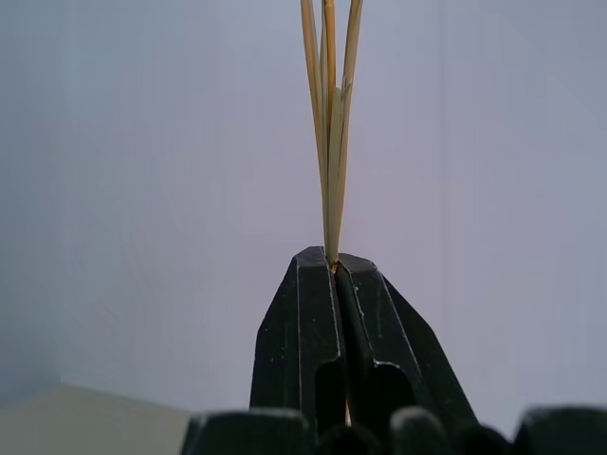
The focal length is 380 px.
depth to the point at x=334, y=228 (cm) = 9
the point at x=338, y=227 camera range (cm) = 9
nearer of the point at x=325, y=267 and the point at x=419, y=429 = point at x=419, y=429
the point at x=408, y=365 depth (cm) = 6
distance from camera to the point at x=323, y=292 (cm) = 7
